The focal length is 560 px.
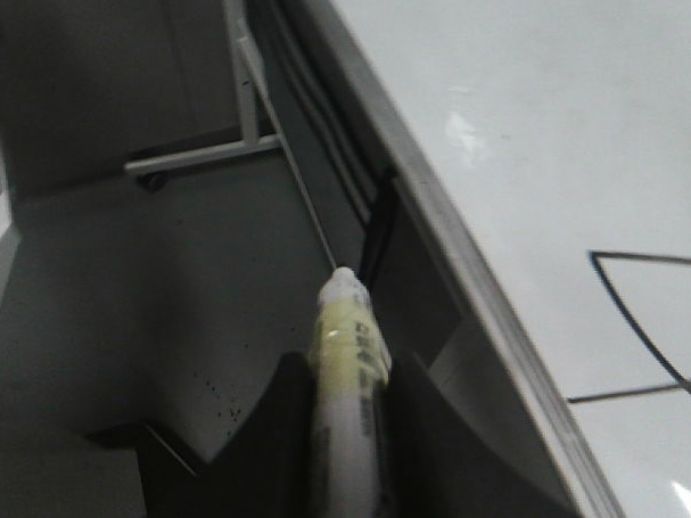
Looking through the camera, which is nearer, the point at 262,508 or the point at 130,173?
the point at 262,508

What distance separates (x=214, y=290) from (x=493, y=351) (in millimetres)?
1022

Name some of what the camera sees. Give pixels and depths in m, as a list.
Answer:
- white marker (348, 327): 0.123 m

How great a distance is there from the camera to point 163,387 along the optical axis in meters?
1.139

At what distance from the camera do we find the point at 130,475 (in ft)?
2.742

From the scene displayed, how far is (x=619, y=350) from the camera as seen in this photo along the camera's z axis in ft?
0.848

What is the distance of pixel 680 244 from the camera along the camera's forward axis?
0.824 feet

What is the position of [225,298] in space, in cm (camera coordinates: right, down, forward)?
(-26.3, 8.8, 123.5)

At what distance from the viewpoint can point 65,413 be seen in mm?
1101

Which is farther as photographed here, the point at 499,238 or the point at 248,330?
the point at 248,330

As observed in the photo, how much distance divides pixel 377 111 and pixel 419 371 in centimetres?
28.2

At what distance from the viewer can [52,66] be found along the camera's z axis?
1.022 metres

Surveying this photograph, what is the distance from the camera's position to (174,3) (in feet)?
3.178

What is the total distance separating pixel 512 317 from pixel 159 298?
3.492ft

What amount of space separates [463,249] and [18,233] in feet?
1.114

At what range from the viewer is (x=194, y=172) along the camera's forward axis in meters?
1.386

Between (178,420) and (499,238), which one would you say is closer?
(499,238)

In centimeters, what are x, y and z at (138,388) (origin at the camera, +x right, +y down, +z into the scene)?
(-41.4, 25.9, 113.5)
